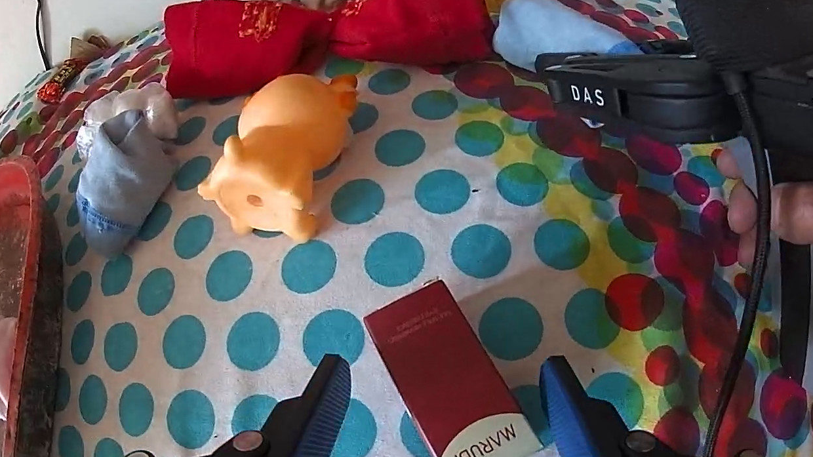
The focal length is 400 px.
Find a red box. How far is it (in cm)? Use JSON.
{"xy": [453, 391], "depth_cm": 11.0}
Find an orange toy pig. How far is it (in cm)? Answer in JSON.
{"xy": [282, 151], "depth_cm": 13.9}
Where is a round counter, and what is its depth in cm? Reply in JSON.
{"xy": [423, 259], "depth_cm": 16.1}
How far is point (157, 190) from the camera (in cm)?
16.8
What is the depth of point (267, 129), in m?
0.14
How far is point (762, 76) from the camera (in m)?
0.07
